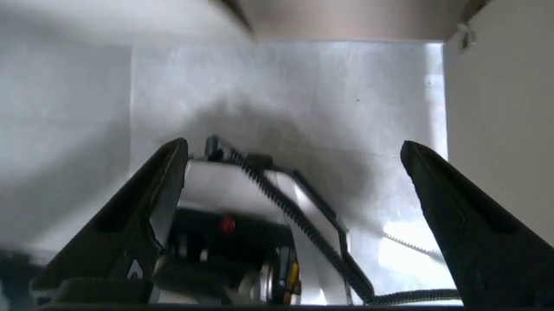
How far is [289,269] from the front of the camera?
0.52m

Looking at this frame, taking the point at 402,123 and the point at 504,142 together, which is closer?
the point at 504,142

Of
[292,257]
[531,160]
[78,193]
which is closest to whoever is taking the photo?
[531,160]

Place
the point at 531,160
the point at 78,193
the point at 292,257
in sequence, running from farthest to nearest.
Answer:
1. the point at 78,193
2. the point at 292,257
3. the point at 531,160

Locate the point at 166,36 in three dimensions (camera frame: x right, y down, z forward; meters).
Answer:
(-0.224, -0.244, 0.582)

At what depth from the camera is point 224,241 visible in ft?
1.78

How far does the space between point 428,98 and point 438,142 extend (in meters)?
0.11

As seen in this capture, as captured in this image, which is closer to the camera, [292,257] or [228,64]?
[292,257]

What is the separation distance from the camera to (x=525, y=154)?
297 mm

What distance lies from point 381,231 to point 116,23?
0.72 metres

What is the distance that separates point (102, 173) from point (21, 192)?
0.20m

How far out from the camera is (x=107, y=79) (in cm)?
77.1

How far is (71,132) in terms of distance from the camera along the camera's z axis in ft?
2.28

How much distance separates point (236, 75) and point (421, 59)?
1.486ft

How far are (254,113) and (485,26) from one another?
0.52 m

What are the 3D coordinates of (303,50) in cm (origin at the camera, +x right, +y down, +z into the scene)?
(7.0, -26.3, 71.1)

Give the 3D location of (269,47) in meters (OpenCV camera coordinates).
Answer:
(-0.015, -0.277, 0.731)

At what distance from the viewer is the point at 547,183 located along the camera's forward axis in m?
0.27

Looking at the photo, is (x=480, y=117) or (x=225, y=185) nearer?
(x=480, y=117)

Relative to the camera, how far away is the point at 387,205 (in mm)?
688

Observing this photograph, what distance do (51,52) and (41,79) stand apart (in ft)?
0.21

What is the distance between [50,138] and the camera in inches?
25.68

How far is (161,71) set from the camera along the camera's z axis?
82.1 cm
